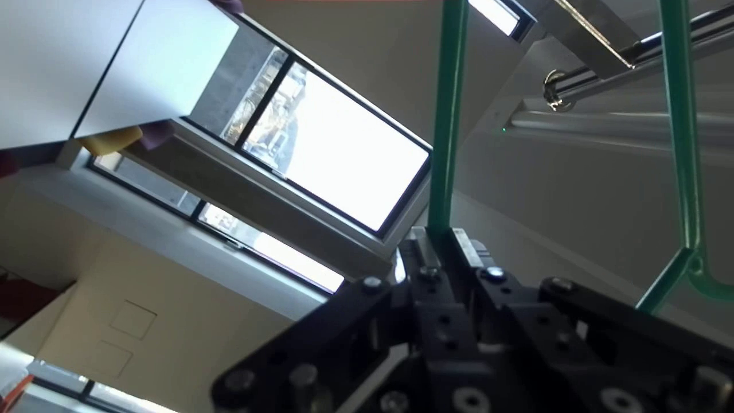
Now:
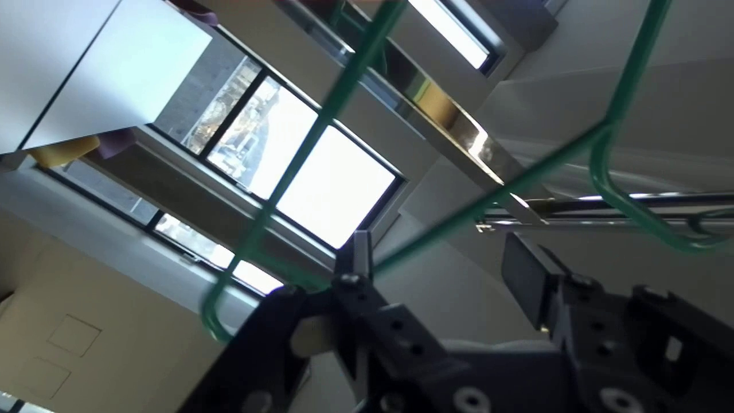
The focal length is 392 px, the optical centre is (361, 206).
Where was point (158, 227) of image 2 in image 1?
[201, 217]
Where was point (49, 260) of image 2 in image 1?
[105, 250]
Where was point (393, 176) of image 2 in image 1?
[427, 154]
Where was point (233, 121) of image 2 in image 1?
[262, 113]
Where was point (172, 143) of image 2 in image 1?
[208, 134]
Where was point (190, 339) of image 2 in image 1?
[239, 321]
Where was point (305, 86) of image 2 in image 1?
[333, 67]
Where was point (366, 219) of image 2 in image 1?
[402, 198]
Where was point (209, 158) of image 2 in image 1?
[244, 148]
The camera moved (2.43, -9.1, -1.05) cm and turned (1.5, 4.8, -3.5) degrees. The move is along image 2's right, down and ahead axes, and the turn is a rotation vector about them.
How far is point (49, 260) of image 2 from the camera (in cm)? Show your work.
Match in image 1: (105, 250)
Lens distortion: small
Without the rotation = (105, 250) rotated by (-1.5, -4.8, 3.5) degrees = (52, 246)
Shift in y = 246 − 260 = -14 px
Pixels from centre = 246 − 206 = 40 px
Depth = (focal length × move down − pixels from centre × move ahead) ÷ shift = (392 × (-9.1) − 40 × (-1.05)) ÷ (-14) = (-3567.2 − (-42)) ÷ (-14) = -3525.2 ÷ (-14) = 251.8 cm
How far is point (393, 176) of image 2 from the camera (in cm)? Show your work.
Match in image 1: (427, 154)
Lens distortion: small
Without the rotation = (427, 154) rotated by (-1.5, -4.8, 3.5) degrees = (396, 168)
Shift in y = 168 − 176 = -8 px, too small to triangulate
Estimated depth ≈ 373.2 cm
